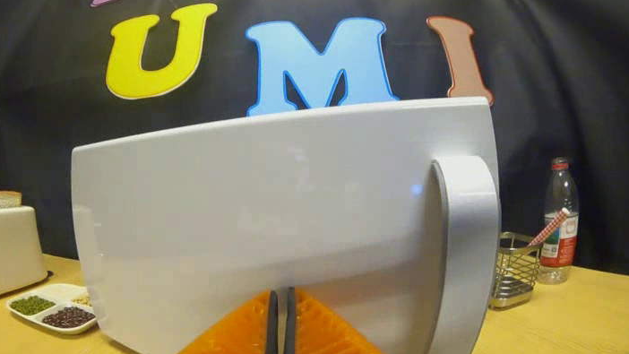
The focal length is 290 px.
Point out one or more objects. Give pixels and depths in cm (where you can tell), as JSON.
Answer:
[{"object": "divided dish", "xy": [55, 308]}, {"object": "wire basket", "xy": [513, 271]}, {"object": "microwave door", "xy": [262, 217], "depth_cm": 15.7}, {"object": "bottle", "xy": [562, 195]}]

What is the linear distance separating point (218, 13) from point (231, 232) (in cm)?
72.2

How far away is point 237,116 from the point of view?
598 millimetres

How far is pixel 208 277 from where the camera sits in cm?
16.0

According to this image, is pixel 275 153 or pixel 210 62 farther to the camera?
pixel 210 62

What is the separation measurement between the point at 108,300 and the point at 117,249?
66 millimetres

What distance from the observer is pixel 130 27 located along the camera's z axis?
59.1cm

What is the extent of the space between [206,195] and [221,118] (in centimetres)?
47.9

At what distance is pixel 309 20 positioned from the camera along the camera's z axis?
2.071 feet

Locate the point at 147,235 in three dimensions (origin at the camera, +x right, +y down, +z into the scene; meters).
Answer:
(-0.110, 0.045, 0.169)

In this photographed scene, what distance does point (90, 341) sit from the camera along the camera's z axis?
201mm

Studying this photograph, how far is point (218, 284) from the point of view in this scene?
15.8 centimetres

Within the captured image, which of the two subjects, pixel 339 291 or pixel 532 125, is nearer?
pixel 339 291

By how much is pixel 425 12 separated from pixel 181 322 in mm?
897

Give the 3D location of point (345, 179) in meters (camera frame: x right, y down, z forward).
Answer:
(0.016, 0.002, 0.152)

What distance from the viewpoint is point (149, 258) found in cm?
16.9

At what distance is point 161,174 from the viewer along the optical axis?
16.9 cm
